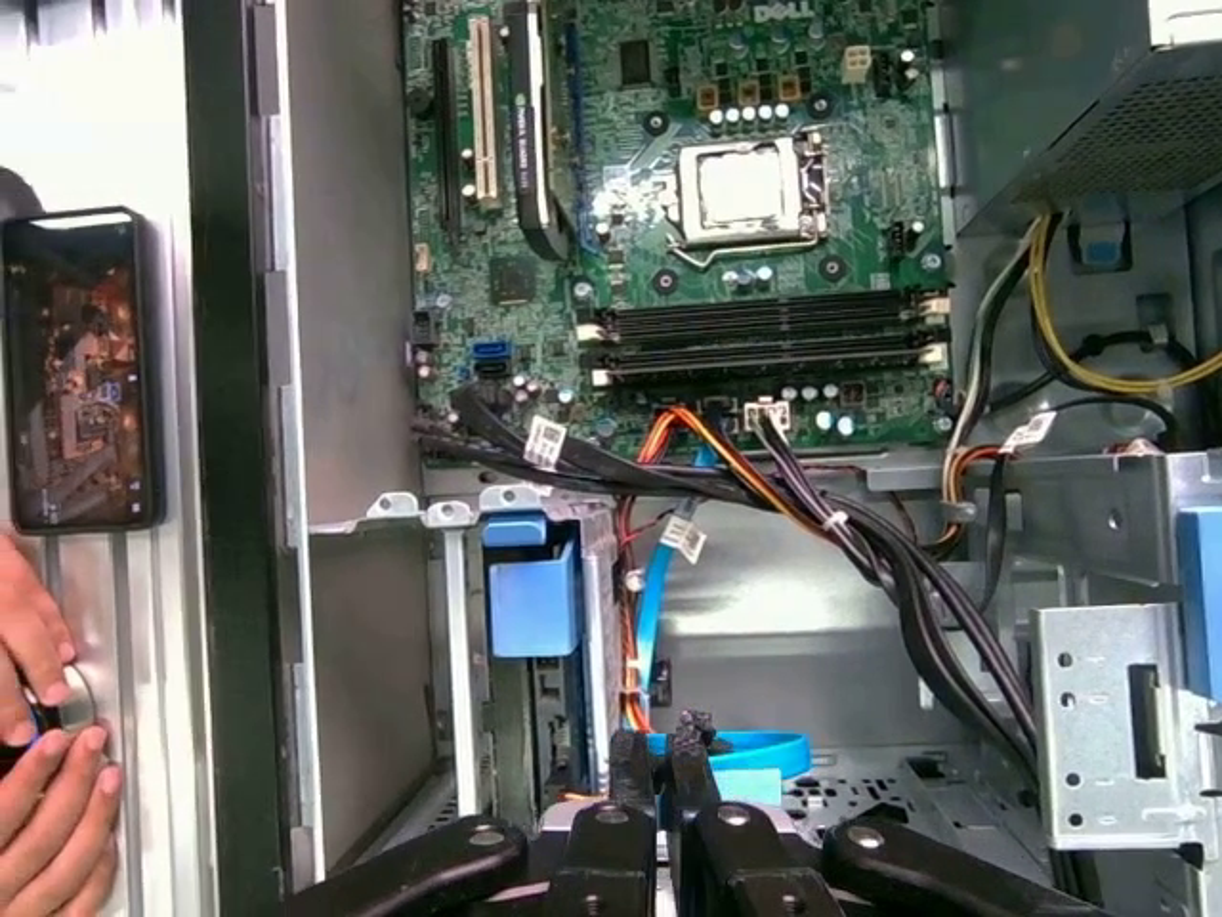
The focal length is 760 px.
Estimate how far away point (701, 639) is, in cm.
35.8
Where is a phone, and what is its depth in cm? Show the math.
Position in the image: (79, 362)
Edges: (69, 213), (88, 530)
Size in the image = sqrt((88 - 69)^2 + (530 - 213)^2) = 318 px
Actual size: about 16.4 cm
Depth = focal length * actual size / size in the image = 760 * 16.4 / 318 = 39.2 cm
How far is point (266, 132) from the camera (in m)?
0.208
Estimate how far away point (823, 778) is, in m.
0.336
